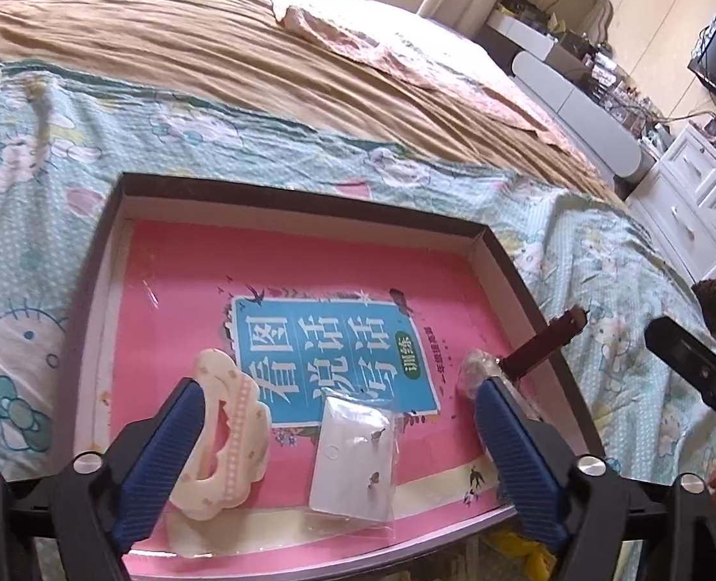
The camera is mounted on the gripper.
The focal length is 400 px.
Need depth of the point at x=142, y=333 from the camera. [cm] Digits only.
Answer:
19.1
Need depth of the bagged white earring card at pixel x=356, y=460 from the camera. [cm] Digits only.
Answer:
18.2
Need depth of the shallow dark-rimmed tray at pixel x=310, y=201 from the camera. [cm] Digits only.
Answer:
27.4
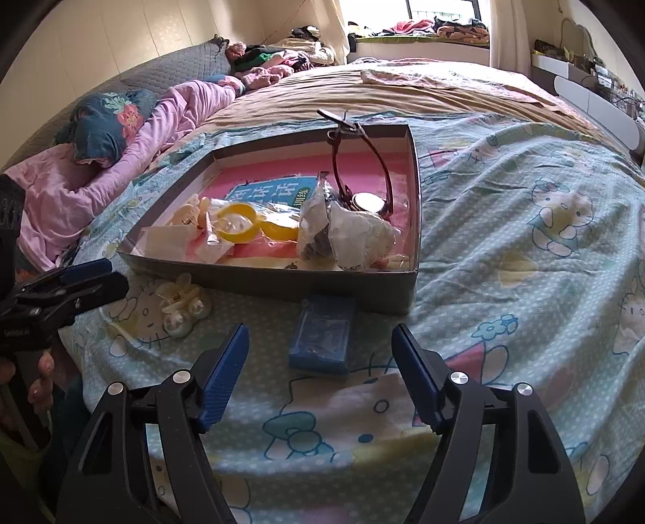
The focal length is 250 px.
Need depth of the shallow grey cardboard tray at pixel x=282, y=282 from the camera. [cm] Digits only.
Answer:
14.5
Need depth of the small blue rectangular box at pixel x=323, y=339 from the camera. [cm] Digits only.
Answer:
12.0
Need depth of the point at x=350, y=431 from the camera. [cm] Digits only.
Answer:
10.1
